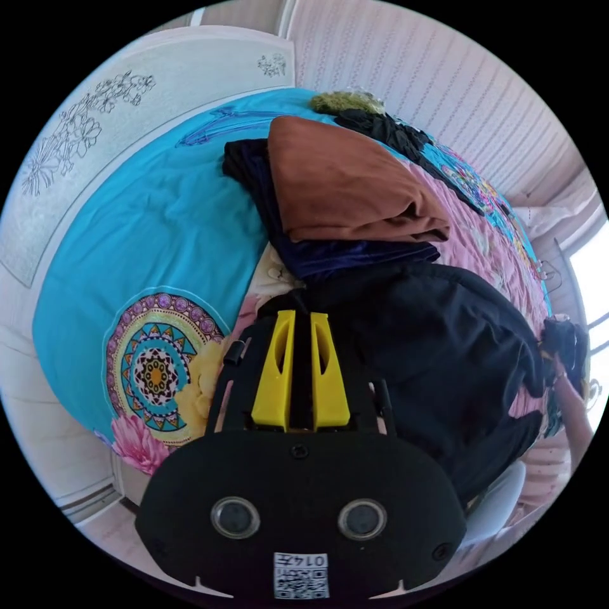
Q: Please tell me the depth of the surface at (396, 217) as seen from the camera.
A) 208 millimeters
B) 359 millimeters
A: A
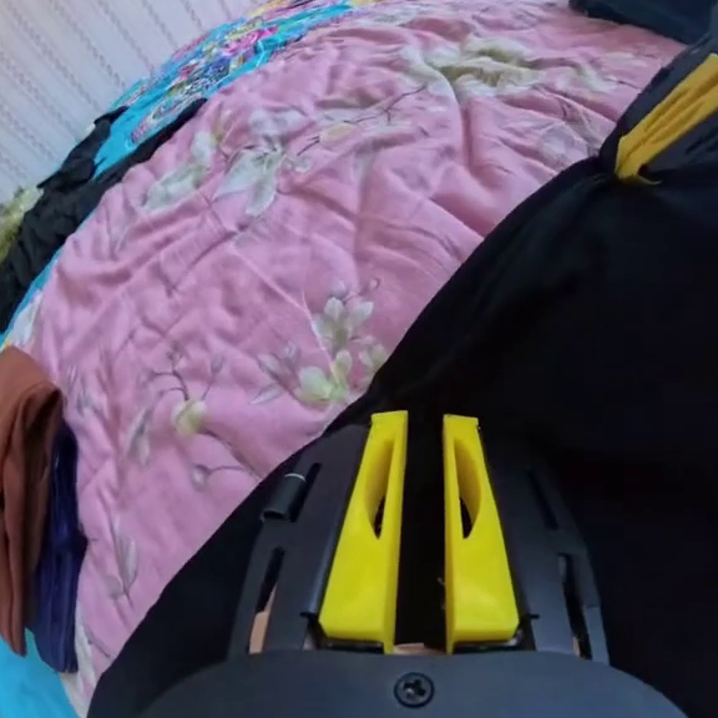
Q: Please tell me the depth of the surface at (433, 286) as seen from the camera.
A) 321 millimeters
B) 219 millimeters
C) 149 millimeters
A: B
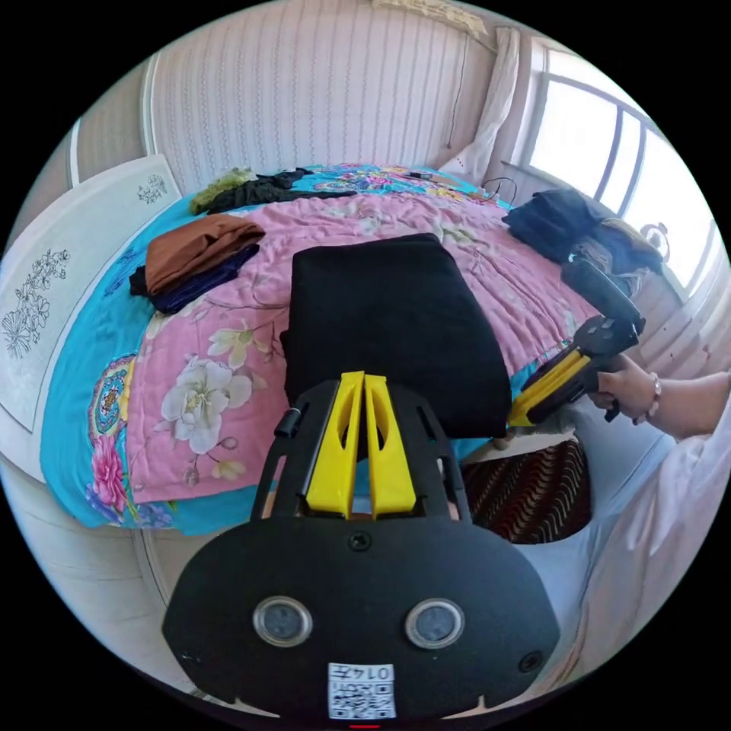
Q: Please tell me the depth of the surface at (367, 559) as seen from the camera.
A) 22 millimeters
B) 42 millimeters
A: B
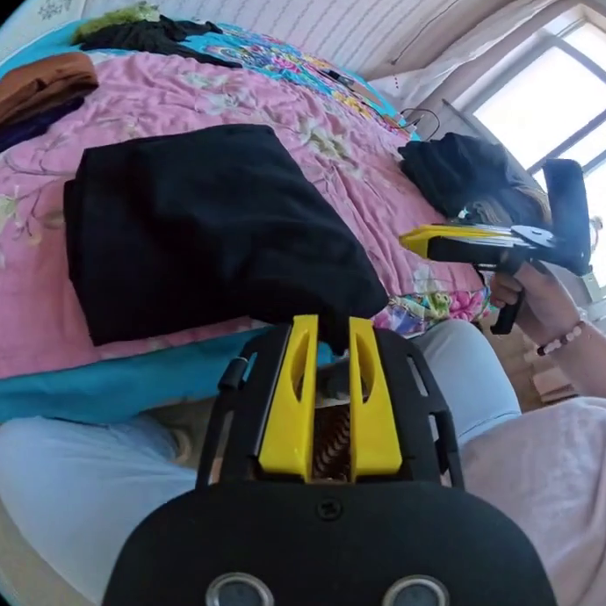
Q: Please tell me the depth of the surface at (219, 349) as seen from the camera.
A) 89 millimeters
B) 158 millimeters
C) 503 millimeters
D) 282 millimeters
A: D
